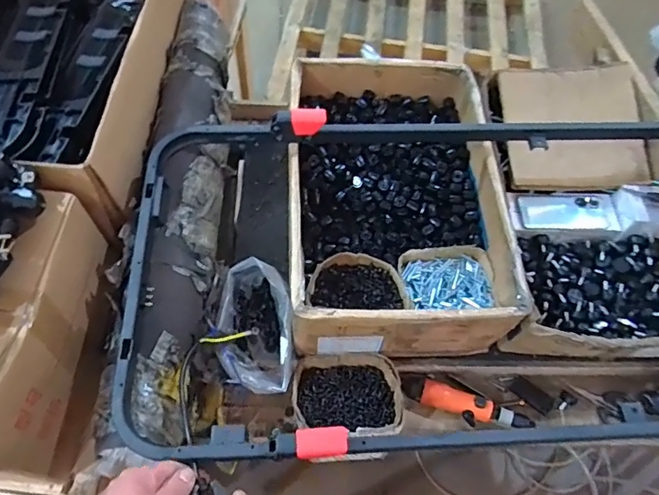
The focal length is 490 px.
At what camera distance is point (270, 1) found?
229.8 cm

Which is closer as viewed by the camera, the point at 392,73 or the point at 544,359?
the point at 544,359

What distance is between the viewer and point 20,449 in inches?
23.85

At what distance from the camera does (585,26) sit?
1939mm

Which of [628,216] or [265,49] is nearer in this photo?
[628,216]

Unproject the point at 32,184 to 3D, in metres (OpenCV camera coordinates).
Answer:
(-0.392, -0.083, 0.649)

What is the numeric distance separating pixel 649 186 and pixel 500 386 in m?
0.466

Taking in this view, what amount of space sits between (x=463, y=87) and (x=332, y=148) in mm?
280

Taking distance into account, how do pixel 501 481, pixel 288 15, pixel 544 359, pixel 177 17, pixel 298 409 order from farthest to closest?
pixel 288 15 → pixel 501 481 → pixel 177 17 → pixel 544 359 → pixel 298 409

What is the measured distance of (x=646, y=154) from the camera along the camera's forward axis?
94.0 cm

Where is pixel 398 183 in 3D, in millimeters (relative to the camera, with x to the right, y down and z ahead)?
(132, -123, 945)

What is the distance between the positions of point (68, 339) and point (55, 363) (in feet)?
0.119

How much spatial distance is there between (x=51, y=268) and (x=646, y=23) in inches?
53.14

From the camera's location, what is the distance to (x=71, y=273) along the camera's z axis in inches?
26.72

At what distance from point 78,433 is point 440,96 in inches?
35.22

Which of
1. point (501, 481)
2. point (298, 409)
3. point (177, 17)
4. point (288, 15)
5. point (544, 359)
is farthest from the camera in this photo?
point (288, 15)

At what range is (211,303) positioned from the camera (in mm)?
755

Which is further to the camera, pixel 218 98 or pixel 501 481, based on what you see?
pixel 501 481

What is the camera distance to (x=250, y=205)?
3.239ft

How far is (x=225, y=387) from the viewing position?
82.8 cm

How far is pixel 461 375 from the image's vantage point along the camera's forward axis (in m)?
0.891

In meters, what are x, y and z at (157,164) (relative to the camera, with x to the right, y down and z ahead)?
(-0.261, -0.125, 0.745)

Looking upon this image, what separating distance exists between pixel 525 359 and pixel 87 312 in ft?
2.391
